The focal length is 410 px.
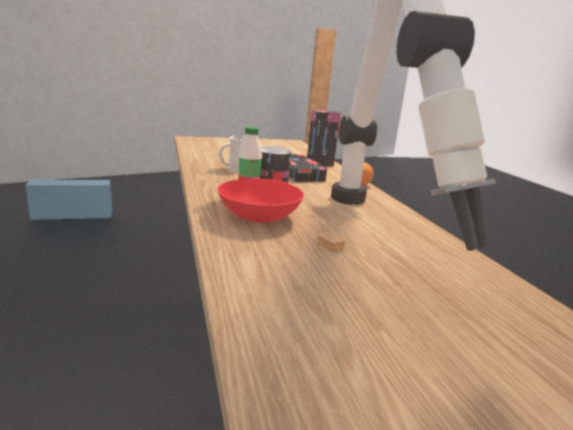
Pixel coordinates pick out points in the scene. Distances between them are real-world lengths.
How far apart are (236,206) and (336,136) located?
0.607 meters

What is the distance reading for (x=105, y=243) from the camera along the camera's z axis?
2.667 m

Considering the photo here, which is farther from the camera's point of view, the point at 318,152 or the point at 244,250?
the point at 318,152

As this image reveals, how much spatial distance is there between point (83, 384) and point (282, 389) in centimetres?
146.0

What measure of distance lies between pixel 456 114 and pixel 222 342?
1.217 feet

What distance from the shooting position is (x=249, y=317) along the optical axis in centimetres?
50.4

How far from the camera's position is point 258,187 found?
891 millimetres

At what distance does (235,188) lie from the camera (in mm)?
867

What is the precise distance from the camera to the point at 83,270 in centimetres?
232.5

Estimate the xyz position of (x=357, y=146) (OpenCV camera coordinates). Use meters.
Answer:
(0.161, -0.156, 0.915)

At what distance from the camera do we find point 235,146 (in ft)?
3.618

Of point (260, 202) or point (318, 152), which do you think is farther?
point (318, 152)

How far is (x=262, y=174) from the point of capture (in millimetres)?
934

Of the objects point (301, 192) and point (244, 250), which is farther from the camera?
point (301, 192)

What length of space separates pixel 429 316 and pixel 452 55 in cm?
32.9

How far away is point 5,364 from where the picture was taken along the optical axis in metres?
1.616

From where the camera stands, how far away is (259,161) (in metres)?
0.894

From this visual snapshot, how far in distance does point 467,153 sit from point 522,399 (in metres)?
0.268

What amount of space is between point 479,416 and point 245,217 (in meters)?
0.498

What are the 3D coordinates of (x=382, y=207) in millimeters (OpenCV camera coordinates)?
(224, -17, 948)

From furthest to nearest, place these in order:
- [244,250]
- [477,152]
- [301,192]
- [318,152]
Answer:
[318,152]
[301,192]
[244,250]
[477,152]

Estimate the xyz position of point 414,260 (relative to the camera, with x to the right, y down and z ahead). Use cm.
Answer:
(21.9, 7.8, 69.5)

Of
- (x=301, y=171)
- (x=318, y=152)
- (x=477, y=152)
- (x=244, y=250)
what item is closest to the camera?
(x=477, y=152)
